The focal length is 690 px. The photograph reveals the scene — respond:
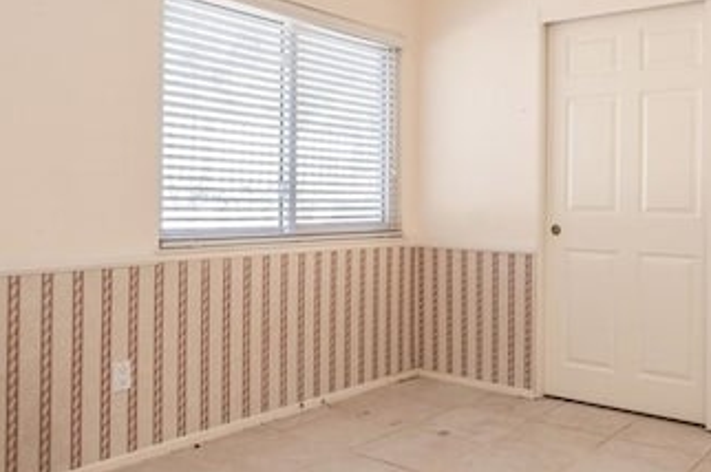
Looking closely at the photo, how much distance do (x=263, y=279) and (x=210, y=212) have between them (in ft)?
1.41

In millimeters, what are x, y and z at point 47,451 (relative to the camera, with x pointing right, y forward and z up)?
(-1151, 2935, -820)

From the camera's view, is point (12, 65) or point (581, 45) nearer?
point (12, 65)

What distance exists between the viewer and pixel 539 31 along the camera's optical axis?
3741 millimetres

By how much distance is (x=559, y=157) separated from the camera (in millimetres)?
3746

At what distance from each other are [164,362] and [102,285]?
0.46m

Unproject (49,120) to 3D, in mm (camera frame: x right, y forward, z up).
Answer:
(-1161, 2909, 459)

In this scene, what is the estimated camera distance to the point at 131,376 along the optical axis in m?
3.18

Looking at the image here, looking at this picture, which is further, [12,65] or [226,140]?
[226,140]

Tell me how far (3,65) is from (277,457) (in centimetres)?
189

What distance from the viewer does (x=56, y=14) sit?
2.90 meters

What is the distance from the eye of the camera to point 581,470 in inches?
110

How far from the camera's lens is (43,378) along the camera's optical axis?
115 inches

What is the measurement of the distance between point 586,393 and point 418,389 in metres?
0.99

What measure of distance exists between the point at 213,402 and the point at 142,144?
1244 millimetres

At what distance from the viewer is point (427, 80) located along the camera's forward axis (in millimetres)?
4369

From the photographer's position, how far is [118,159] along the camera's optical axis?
122 inches

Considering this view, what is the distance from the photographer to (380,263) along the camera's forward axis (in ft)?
14.0

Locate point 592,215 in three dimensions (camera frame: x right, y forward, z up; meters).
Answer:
(1.31, 3.62, 0.11)

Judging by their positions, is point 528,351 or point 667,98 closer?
point 667,98

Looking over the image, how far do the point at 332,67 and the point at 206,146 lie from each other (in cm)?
96
